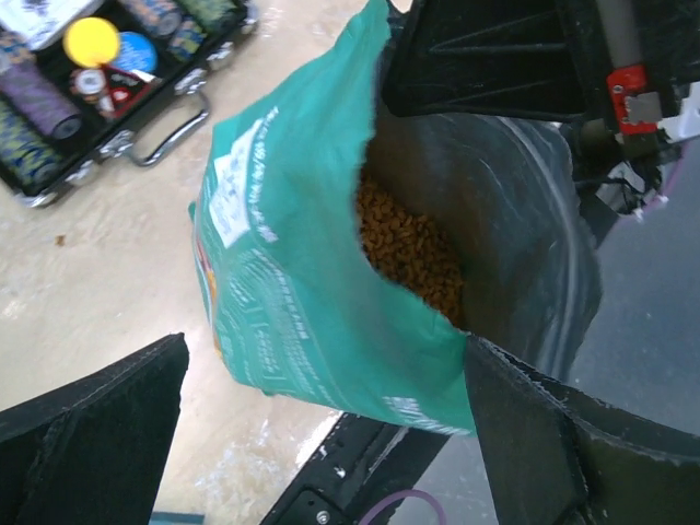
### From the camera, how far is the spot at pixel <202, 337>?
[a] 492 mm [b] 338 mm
[a]

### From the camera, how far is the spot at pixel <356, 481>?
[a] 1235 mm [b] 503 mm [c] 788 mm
[b]

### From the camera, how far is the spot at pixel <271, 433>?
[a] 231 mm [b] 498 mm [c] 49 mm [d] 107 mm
[b]

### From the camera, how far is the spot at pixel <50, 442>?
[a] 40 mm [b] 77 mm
[b]

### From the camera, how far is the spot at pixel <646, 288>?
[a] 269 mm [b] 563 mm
[b]

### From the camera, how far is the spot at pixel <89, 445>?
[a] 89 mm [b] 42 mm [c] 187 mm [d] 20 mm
[a]

